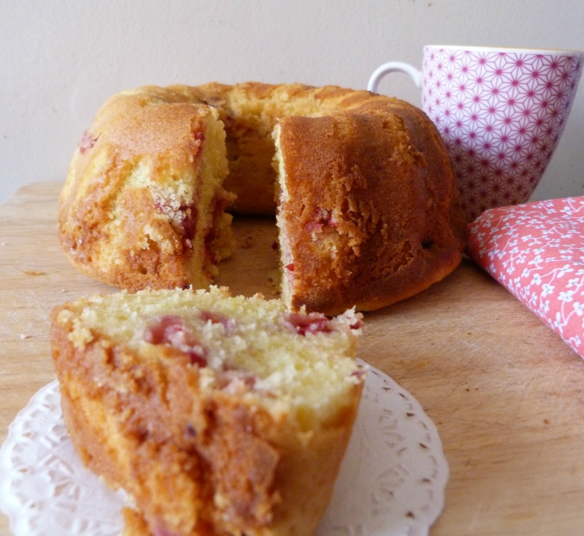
[request] What's the distance to the cranberry piece at (176, 338) from the camera position? (in centimeters) Leave out the unit.
[reply] 27.6
[request] How far is the spot at pixel (487, 431) from me, looking through this camera? (in centimeters) Leave out the unit.
[reply] 30.5
[request] From the mug handle at (393, 69), how far is the cranberry piece at (176, 338)? (in centimeters) Leave out the unit.
[reply] 24.4
[request] If I'm looking through this camera, how far away is the mug handle at (393, 69)? (in centimeters) Leave out the unit.
[reply] 45.9
[request] Along the viewing direction, how far away is the spot at pixel (375, 297)? (in centimeters) Leave out the unit.
[reply] 36.9
[request] Could you estimate how far the spot at pixel (83, 235) is from the camera? (in centimeters) Leave out the unit.
[reply] 38.2
[request] distance camera the spot at pixel (292, 1)
(in centimeters) Leave out the unit.
[reply] 48.1
